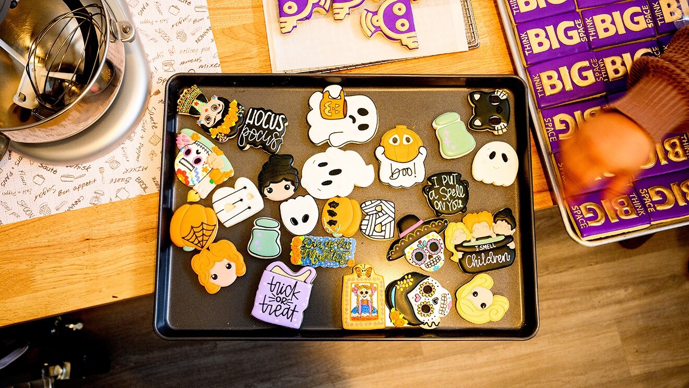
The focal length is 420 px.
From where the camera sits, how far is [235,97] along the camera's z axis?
2.53ft

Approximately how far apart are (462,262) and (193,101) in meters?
0.55

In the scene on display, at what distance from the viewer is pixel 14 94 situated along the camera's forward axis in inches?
26.0

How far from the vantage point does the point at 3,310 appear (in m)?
0.72

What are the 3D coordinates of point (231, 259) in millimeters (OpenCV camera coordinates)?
(-193, 111, 724)

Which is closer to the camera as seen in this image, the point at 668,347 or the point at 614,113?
the point at 614,113

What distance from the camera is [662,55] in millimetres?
649

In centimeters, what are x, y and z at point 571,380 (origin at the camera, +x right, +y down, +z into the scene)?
(70, 58, 131)

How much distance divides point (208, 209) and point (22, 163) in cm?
35

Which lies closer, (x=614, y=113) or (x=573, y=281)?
(x=614, y=113)

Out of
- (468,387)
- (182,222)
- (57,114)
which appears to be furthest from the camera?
(468,387)

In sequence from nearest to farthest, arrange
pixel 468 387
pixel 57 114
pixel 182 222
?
pixel 57 114, pixel 182 222, pixel 468 387

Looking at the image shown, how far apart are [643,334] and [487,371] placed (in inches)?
19.7

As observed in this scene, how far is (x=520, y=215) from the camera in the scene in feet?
2.46

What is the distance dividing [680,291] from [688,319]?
0.30ft

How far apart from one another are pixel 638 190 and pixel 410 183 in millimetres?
401

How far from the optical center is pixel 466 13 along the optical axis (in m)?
0.80

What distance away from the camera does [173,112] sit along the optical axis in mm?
763

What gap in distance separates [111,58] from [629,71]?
850 millimetres

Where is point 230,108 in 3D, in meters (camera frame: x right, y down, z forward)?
(-0.20, -0.15, 0.76)

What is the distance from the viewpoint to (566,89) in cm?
76

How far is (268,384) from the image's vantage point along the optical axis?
1302 mm
